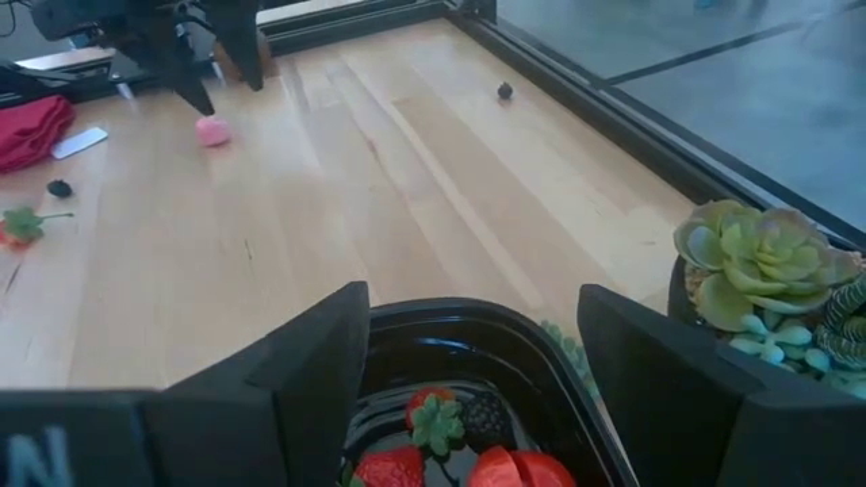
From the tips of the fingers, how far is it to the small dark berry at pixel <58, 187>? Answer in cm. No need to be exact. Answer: 44
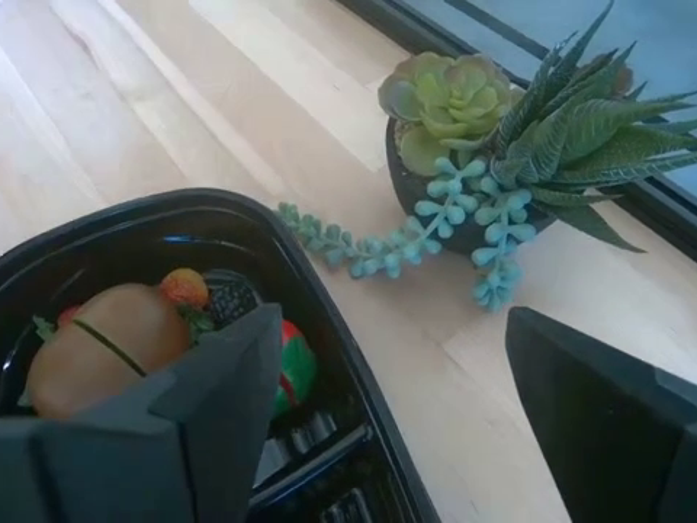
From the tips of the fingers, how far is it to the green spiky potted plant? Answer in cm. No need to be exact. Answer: 12
